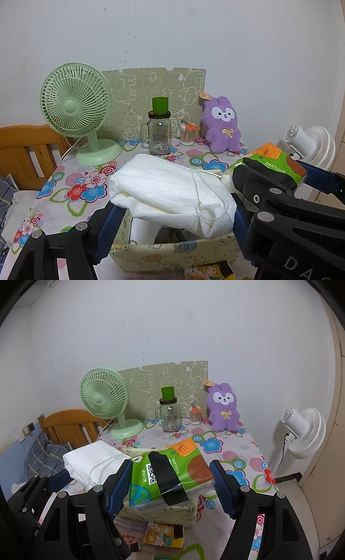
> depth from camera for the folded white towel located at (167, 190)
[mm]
That's 95 mm.
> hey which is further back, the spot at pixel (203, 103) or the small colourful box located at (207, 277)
The spot at pixel (203, 103) is deeper.
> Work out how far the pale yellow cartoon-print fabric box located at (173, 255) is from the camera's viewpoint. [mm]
It's 174 mm away.
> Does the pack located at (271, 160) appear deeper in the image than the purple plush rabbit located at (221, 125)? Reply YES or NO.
NO.
